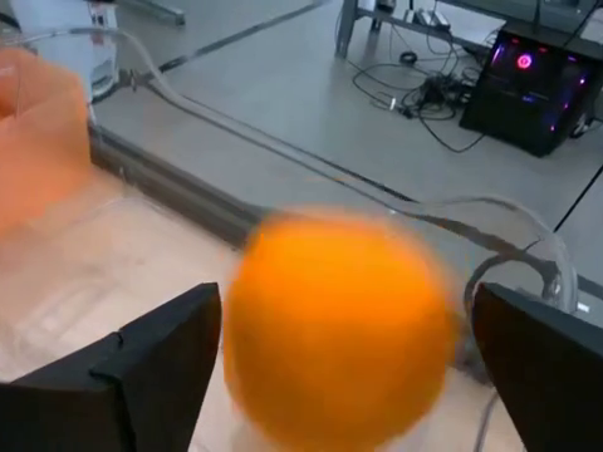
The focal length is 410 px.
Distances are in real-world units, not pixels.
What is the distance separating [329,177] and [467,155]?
0.634 metres

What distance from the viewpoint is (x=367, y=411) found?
10.8 cm

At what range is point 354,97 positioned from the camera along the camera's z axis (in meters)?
1.871

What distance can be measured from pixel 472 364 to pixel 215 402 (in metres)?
0.125

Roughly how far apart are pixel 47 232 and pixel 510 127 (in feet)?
6.158

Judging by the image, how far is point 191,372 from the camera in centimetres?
8.4

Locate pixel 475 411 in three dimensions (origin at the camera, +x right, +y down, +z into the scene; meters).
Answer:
(0.083, 0.088, 0.189)

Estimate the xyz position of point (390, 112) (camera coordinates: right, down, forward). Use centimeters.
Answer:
(40.0, -51.2, 181.8)

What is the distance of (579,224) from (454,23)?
3.765 ft

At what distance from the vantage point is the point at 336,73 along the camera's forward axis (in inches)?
79.62

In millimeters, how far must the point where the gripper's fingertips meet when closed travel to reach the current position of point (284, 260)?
20

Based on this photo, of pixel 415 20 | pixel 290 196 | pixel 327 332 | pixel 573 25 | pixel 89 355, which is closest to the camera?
pixel 89 355

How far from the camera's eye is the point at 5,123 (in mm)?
205

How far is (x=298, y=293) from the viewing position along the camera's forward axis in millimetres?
107

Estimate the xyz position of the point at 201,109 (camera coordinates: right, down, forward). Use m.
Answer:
(-0.410, -0.478, 1.671)

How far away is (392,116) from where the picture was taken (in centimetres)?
179.4

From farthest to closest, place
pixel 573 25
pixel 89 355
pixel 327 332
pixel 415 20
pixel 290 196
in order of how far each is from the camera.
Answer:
1. pixel 415 20
2. pixel 573 25
3. pixel 290 196
4. pixel 327 332
5. pixel 89 355

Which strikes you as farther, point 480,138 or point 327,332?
point 480,138

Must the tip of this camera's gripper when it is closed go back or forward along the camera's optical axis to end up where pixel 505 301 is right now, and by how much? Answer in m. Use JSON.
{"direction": "back", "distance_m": 0.020}

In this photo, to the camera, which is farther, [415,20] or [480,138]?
[415,20]

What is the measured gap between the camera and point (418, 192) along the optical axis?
1447mm

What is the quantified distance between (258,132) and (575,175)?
132.8 cm

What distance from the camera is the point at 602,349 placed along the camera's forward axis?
0.065m

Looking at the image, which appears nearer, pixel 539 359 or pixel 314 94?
pixel 539 359

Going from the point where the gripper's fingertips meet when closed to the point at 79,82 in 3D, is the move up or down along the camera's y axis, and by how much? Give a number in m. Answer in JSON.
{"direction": "up", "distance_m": 0.103}

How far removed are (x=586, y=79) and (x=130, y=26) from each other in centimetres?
218.5

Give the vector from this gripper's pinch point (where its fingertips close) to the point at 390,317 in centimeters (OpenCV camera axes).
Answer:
(1.1, 0.4, -0.4)
